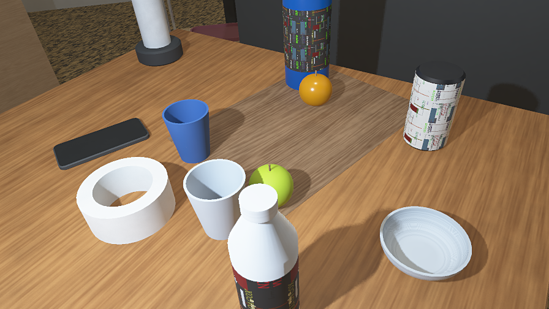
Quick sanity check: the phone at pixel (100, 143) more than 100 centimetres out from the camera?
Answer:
No.
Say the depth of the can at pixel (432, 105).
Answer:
53.5 centimetres.
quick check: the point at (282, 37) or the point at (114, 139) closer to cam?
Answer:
The point at (114, 139).
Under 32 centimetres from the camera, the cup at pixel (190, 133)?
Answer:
No.
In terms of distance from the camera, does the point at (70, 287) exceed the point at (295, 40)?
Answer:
No.
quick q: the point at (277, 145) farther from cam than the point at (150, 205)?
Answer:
Yes.
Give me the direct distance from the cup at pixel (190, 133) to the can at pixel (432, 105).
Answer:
34.5 centimetres.
